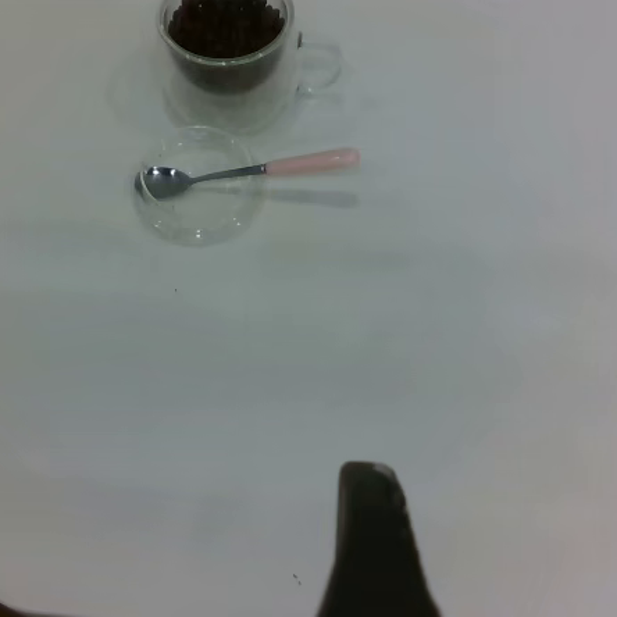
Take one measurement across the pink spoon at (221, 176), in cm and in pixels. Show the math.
Actual size ≈ 14.5 cm
Edge pixels: (142, 184), (359, 163)
Apparent size = sqrt((359 - 142)^2 + (184 - 163)^2) = 218 px
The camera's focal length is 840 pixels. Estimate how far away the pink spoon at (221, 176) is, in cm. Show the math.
Distance = focal length * actual size / apparent size = 840 * 14.5 / 218 = 55.9 cm
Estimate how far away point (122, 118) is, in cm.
59.5
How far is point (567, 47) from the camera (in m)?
0.612
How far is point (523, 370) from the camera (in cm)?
49.7
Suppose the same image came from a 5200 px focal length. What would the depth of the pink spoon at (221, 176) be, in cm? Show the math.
Distance = focal length * actual size / apparent size = 5200 * 14.5 / 218 = 345.9 cm
